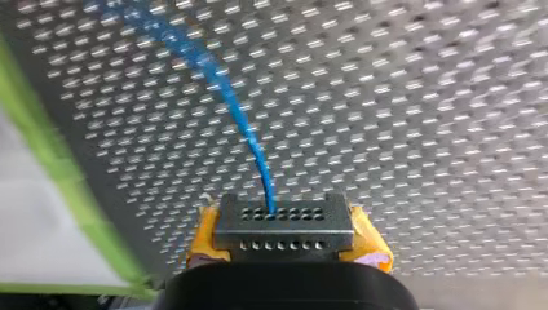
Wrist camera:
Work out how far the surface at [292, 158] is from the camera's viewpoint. 321mm
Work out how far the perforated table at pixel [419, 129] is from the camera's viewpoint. 282mm
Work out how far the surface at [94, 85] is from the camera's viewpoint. 312mm
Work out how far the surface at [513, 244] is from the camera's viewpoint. 337mm
